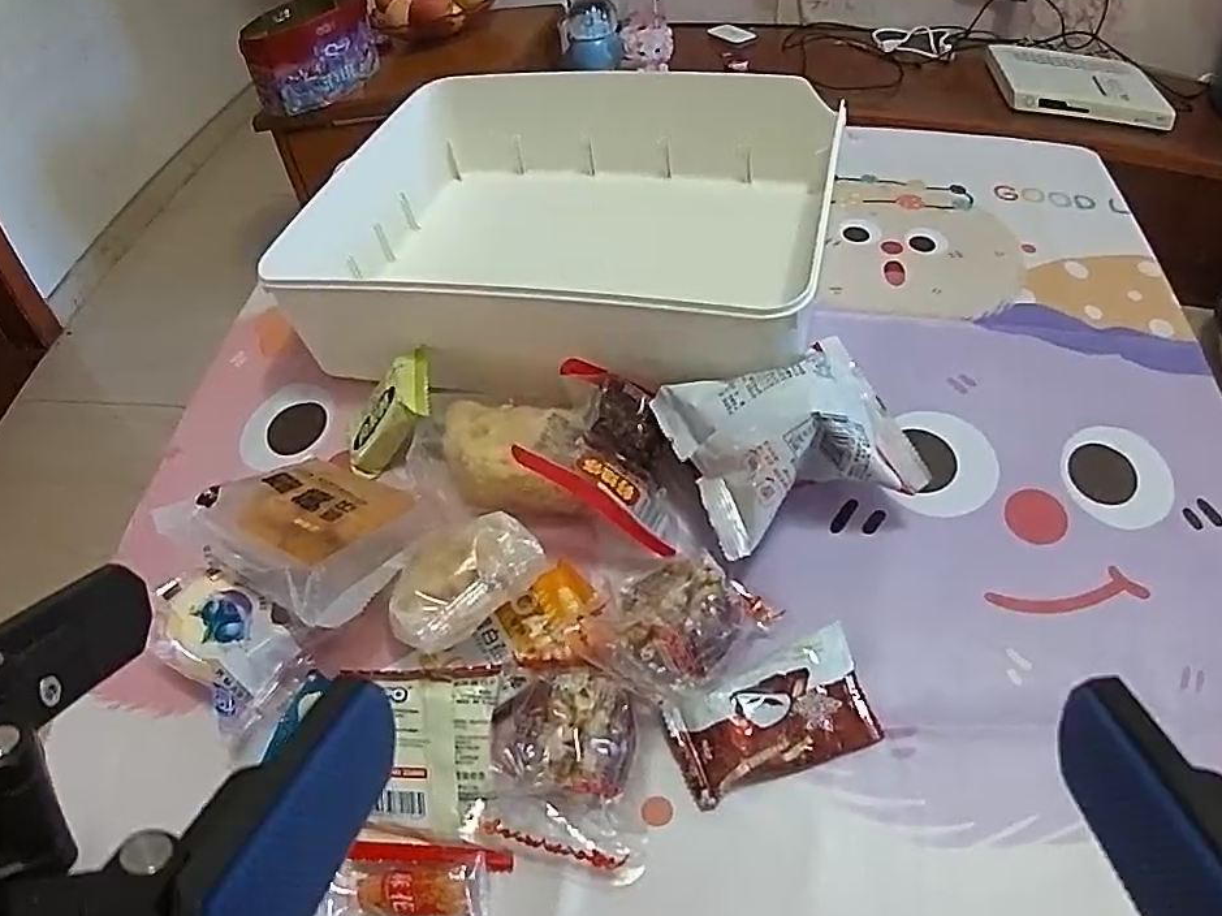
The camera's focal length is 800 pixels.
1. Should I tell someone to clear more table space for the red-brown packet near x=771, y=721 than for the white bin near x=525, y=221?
no
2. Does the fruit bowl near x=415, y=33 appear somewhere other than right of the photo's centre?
yes
